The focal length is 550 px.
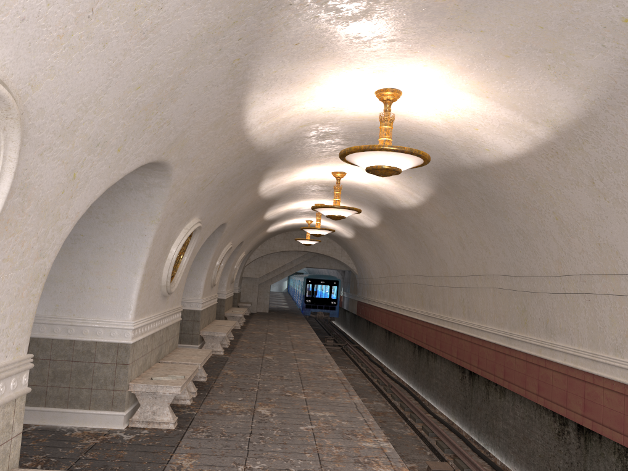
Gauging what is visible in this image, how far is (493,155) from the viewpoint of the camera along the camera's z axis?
22.8 feet

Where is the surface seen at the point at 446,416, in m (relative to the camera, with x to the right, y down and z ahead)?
(2.93, 4.00, 12.12)

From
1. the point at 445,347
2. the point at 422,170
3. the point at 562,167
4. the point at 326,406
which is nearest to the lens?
the point at 562,167

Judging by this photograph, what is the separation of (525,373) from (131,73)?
748cm

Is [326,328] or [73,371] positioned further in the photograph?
[326,328]

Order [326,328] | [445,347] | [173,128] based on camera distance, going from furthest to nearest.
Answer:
[326,328], [445,347], [173,128]

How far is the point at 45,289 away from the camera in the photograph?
20.8 ft

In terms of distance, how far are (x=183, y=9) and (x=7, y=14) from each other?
3.79 ft

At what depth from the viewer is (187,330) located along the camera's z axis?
12284mm

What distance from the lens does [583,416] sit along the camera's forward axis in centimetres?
685

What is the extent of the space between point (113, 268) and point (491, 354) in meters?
6.74

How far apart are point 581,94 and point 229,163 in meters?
4.16

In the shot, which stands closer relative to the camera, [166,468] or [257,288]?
[166,468]

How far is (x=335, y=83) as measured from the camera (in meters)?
5.72

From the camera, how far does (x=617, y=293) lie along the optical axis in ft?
20.3

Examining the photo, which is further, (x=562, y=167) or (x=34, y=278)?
(x=562, y=167)

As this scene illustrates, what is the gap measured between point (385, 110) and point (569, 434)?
4977mm

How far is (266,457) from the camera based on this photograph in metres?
5.66

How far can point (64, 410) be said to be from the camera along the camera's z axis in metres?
6.24

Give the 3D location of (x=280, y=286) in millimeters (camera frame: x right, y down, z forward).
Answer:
(-3788, 5805, 62774)

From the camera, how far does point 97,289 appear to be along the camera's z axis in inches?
251

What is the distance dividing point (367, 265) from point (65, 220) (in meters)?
18.7

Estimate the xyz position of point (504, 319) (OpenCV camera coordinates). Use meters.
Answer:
(3.25, 1.43, 9.32)
